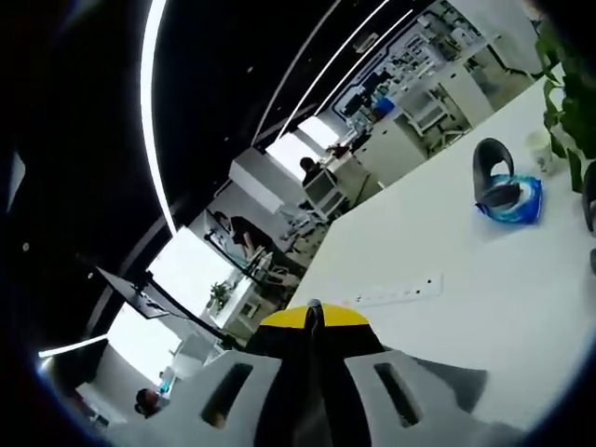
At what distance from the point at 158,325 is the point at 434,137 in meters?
6.049

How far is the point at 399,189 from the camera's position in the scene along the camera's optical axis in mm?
744

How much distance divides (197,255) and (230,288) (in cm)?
160.4

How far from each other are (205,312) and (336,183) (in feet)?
12.441

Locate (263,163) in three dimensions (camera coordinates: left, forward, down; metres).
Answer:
(1.166, 4.755, -1.347)

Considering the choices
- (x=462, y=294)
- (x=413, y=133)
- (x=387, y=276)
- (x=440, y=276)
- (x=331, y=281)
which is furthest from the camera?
(x=413, y=133)

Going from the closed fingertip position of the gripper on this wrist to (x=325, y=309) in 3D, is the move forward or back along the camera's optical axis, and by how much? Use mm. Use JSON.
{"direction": "back", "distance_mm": 29}

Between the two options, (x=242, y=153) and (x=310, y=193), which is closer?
(x=310, y=193)

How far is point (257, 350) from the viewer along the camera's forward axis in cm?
6.1

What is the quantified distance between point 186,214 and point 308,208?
3144mm

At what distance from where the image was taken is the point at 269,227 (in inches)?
190.42

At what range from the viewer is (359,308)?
1.526ft

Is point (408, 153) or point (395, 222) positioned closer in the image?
point (395, 222)

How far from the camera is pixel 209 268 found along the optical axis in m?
3.970

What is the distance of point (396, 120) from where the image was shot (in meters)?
2.097

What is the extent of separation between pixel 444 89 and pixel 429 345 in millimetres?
2505

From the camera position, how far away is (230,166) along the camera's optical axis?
4517 mm

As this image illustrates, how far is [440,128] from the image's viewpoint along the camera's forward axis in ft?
6.299

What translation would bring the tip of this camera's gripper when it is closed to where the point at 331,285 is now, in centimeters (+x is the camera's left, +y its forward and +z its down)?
(-7.0, 54.8, 19.2)

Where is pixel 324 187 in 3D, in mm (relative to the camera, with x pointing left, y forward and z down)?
(-203, 2602, -388)

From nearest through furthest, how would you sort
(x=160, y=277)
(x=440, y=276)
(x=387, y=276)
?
(x=440, y=276)
(x=387, y=276)
(x=160, y=277)

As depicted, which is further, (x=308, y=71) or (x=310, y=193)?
(x=308, y=71)

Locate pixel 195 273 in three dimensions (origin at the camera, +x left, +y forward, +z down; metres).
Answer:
(2.578, 3.774, 1.280)

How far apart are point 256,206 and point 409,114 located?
13.336 ft

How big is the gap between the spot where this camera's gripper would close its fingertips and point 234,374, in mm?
90

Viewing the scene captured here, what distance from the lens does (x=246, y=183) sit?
184.38 inches

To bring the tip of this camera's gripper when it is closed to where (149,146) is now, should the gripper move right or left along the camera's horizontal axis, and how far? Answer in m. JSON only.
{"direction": "left", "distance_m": 1.762}
